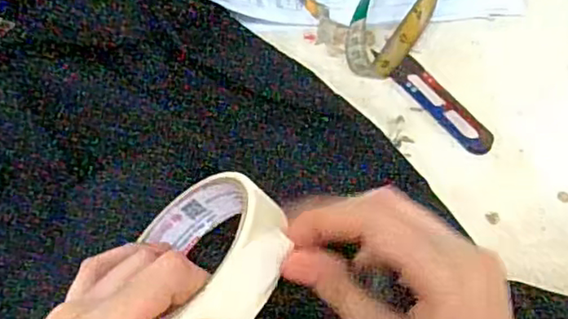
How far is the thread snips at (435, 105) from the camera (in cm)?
47.1
